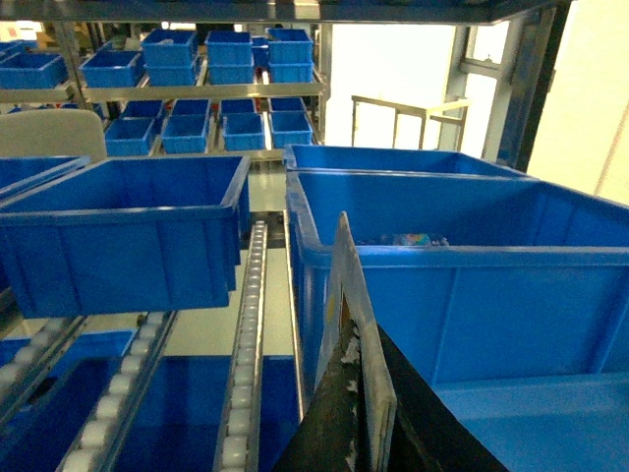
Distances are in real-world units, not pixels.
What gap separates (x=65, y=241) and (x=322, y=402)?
0.62m

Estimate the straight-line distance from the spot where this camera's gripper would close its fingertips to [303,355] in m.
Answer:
0.36

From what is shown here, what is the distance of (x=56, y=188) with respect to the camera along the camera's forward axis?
65.1 cm

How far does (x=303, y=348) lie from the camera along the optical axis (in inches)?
17.51

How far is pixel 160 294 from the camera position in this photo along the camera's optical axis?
0.62m

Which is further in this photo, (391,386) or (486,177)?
(486,177)

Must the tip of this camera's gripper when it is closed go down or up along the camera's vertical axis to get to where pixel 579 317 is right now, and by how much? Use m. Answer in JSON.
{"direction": "down", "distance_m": 0.058}

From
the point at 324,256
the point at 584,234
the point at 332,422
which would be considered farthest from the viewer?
the point at 584,234

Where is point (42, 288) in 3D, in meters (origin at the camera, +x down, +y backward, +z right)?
(0.067, -0.588, -0.420)

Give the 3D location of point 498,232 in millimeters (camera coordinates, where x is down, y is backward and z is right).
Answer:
(-22, -768, 339)

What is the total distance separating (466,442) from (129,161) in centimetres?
96.6

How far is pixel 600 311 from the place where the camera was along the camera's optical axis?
433 mm

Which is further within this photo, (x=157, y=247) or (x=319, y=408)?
(x=157, y=247)

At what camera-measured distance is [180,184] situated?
91.2cm

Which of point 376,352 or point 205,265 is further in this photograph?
point 205,265

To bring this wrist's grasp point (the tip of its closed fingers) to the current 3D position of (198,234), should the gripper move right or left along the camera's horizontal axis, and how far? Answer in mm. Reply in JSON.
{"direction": "left", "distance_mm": 196}

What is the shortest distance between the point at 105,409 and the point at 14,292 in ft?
0.88

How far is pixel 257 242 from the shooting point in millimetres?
899

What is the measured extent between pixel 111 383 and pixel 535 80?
2.827 ft

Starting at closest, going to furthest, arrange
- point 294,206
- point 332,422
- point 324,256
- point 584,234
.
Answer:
point 332,422 < point 324,256 < point 294,206 < point 584,234

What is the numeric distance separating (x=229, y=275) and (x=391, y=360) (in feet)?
2.02

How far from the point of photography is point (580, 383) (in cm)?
44.6

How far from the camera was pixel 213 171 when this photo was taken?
35.64 inches

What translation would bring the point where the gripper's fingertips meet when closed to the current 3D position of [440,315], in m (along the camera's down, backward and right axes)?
(0.049, -0.296, 0.108)

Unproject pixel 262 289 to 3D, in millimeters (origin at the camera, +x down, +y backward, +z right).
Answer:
(85, -739, -114)

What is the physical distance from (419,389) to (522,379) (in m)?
0.45

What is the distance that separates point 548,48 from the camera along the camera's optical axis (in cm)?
70.9
